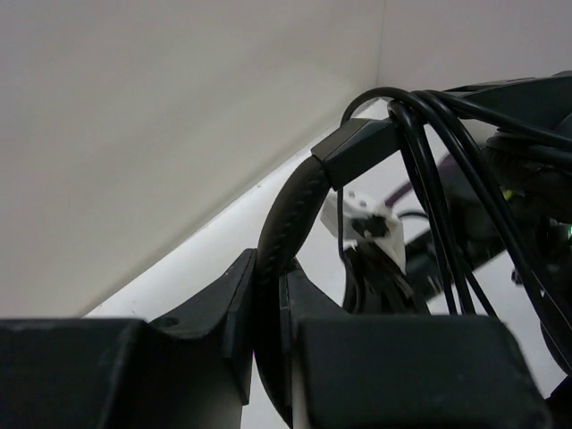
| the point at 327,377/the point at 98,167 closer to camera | point at 327,377 |
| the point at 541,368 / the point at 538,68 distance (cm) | 53.0 |
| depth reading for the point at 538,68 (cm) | 64.2 |
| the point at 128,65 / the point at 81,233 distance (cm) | 29.1 |
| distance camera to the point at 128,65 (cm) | 48.4 |
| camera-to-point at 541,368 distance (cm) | 55.3 |
